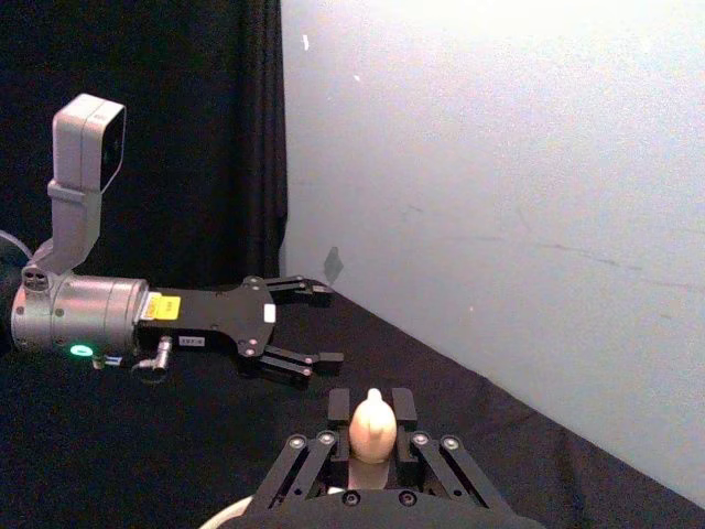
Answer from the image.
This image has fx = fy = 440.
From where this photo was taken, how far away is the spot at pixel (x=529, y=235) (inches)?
18.1 in, roughly.

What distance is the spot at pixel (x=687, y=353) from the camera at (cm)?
Depth: 34.8 cm.

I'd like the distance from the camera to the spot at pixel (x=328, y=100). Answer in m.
Approximately 0.767 m.

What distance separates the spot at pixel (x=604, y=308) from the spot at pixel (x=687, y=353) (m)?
Just about 0.072 m.

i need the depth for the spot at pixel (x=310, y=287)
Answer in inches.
About 14.9 in.

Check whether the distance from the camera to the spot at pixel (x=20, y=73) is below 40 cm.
no

